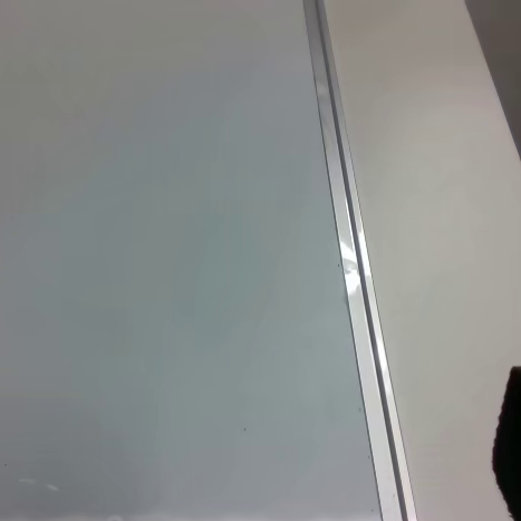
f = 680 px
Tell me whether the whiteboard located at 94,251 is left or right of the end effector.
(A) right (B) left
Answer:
B
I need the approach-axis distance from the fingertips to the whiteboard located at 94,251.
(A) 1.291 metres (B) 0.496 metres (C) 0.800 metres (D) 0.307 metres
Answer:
D
